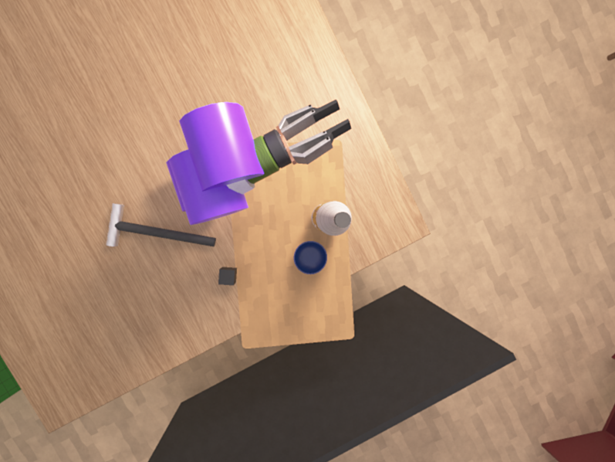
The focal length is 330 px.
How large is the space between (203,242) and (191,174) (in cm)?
36.0

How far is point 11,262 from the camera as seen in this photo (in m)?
0.876

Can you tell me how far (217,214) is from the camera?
1.832 feet

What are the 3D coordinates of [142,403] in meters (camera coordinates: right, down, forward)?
(-0.782, 0.816, 1.574)

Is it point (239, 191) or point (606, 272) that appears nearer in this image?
point (239, 191)

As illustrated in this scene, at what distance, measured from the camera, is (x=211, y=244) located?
88.1 cm

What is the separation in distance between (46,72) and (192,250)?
1.921 feet

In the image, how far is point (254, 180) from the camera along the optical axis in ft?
1.925

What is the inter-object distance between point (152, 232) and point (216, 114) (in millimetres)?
480

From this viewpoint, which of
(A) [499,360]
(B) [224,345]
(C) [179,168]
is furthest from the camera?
(B) [224,345]

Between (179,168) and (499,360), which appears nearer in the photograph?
(179,168)

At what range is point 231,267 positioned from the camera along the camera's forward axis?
90.7 centimetres

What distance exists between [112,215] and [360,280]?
1.098 metres

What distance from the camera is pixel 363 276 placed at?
160.3cm

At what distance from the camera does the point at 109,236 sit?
862mm

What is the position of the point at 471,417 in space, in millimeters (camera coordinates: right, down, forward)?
(828, 940, 1677)

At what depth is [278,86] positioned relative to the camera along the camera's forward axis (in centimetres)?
89.1

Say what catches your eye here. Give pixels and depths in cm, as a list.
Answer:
- bottle [329,218]: 68.2 cm
- block [228,276]: 87.1 cm
- hammer [148,230]: 86.8 cm
- bowl [310,257]: 91.8 cm
